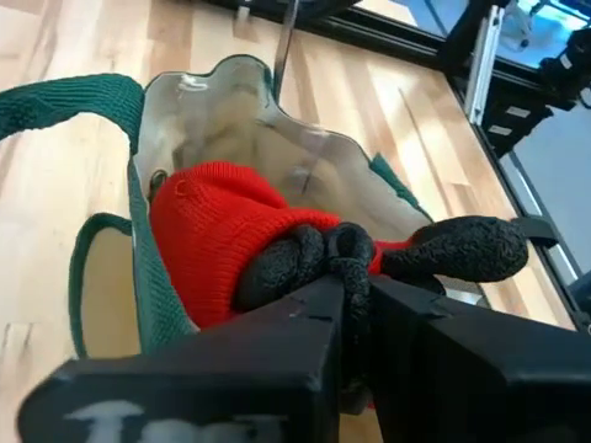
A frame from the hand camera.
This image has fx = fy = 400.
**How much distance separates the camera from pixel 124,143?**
31.3 cm.

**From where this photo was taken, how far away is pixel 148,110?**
14.8 cm.

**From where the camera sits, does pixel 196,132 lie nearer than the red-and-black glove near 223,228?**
Nope.

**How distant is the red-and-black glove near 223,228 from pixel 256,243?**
1.3 cm.

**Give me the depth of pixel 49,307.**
22.9 cm.

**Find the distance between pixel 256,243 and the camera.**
12.0 cm.

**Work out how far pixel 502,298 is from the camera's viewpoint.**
35.9 cm.

